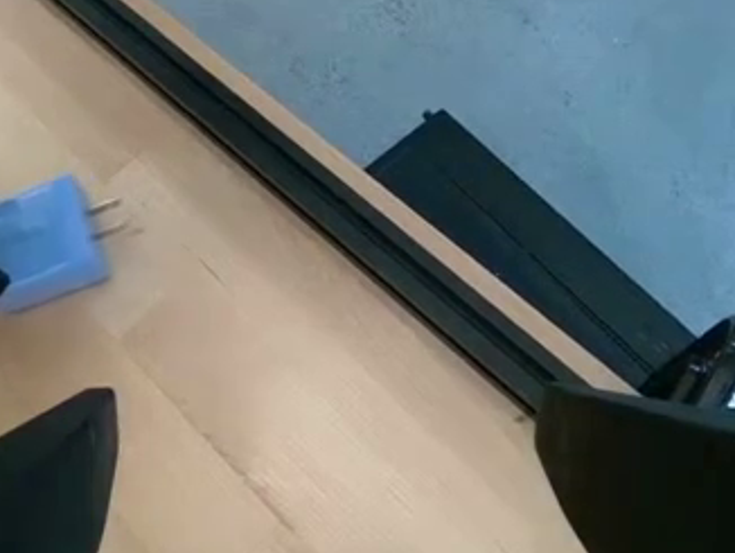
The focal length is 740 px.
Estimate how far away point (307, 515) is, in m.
0.293
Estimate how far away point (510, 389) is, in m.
0.289
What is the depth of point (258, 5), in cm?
145.8
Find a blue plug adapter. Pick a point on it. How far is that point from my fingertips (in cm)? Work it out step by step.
Where the fingertips would meet: pixel (336, 421), depth ≈ 10.9 cm
Blue plug adapter: pixel (32, 233), depth ≈ 32.6 cm
Ahead = object depth - fingertip depth = 32.6 - 10.9 = 21.7 cm
Right of the fingertips ≈ -11.4 cm
Down from the fingertips ≈ -4.6 cm
Straight-line distance = sqrt(ahead^2 + right^2 + down^2) = sqrt(21.7^2 + (-11.4)^2 + (-4.6)^2) = 24.9 cm
